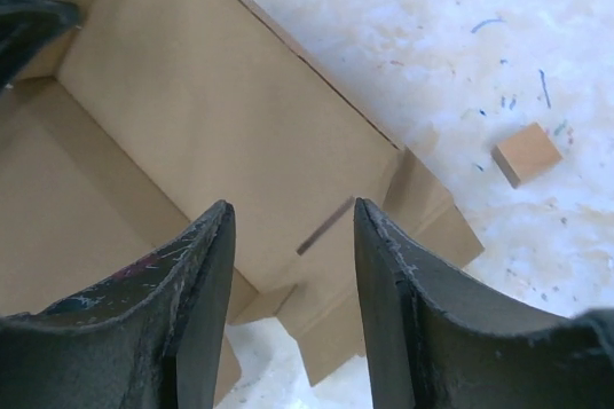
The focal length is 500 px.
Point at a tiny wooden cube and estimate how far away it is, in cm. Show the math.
Location: (524, 155)
Edges: (502, 171), (549, 139)
Span in pixels = √((549 - 502)² + (171 - 139)²) = 57 px
True span ≈ 2.9 cm
Distance = focal length × true span / span in pixels = 500 × 2.9 / 57 = 25.4 cm
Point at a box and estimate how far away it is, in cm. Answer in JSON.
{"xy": [173, 111], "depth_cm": 29.1}
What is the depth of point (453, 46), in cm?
31.4
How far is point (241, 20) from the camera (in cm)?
26.3
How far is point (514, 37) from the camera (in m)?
0.307
